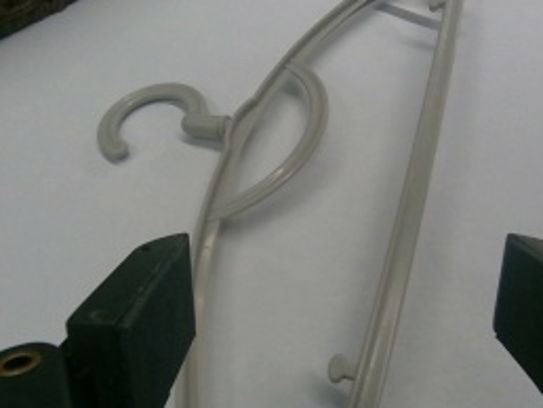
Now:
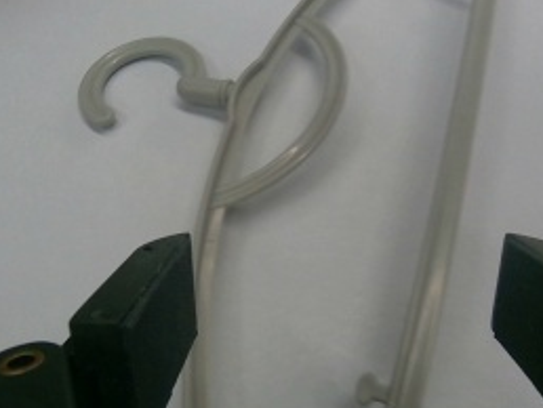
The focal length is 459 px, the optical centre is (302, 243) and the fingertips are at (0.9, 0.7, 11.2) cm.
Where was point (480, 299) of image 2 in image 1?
[446, 297]
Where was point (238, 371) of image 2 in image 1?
[227, 360]
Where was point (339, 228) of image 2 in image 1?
[320, 237]
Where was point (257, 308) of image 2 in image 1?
[246, 307]
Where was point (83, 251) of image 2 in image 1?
[94, 262]
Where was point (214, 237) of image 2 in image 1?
[209, 247]
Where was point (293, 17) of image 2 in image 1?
[283, 63]
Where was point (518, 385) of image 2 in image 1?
[484, 372]
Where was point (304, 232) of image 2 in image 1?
[288, 241]
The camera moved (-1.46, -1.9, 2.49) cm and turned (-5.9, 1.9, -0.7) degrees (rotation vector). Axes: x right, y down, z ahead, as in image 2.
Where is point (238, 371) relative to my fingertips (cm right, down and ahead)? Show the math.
In image 1: (227, 360)
Lens distortion: small
Without the rotation = (227, 360) rotated by (5.9, -1.9, 0.7) degrees = (212, 310)
Parallax in y = 310 - 371 = -61 px
Pixels from centre = 310 - 243 = 67 px
Depth = (focal length × move down - pixels from centre × move ahead) / parallax = (459 × (-1.9) - 67 × 2.49) / (-61) = (-872.1 - 166.83) / (-61) = -1038.93 / (-61) = 17.0 cm
Right of the camera = (x - centre x) × depth / focal length = (238 - 302) × 17.0 / 459 = -2.4 cm
Down from the camera = (y - centre y) × depth / focal length = (371 - 243) × 17.0 / 459 = 4.7 cm
Offset = (right, down, depth) - fingertips = (-2.4, 4.7, 17.0) - (0.9, 0.7, 11.2) = (-3.3, 4.0, 5.8) cm
Between the fingers? no
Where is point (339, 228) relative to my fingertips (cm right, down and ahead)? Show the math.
In image 1: (320, 237)
Lens distortion: small
Without the rotation = (320, 237) rotated by (5.9, -1.9, 0.7) degrees = (305, 190)
Parallax in y = 190 - 228 = -38 px
Pixels from centre = 190 - 243 = -53 px
Depth = (focal length × move down - pixels from centre × move ahead) / parallax = (459 × (-1.9) - (-53) × 2.49) / (-38) = (-872.1 - (-131.97)) / (-38) = -740.13 / (-38) = 19.5 cm
Right of the camera = (x - centre x) × depth / focal length = (339 - 302) × 19.5 / 459 = 1.6 cm
Down from the camera = (y - centre y) × depth / focal length = (228 - 243) × 19.5 / 459 = -0.6 cm
Offset = (right, down, depth) - fingertips = (1.6, -0.6, 19.5) - (0.9, 0.7, 11.2) = (0.7, -1.3, 8.3) cm
Between the fingers? no
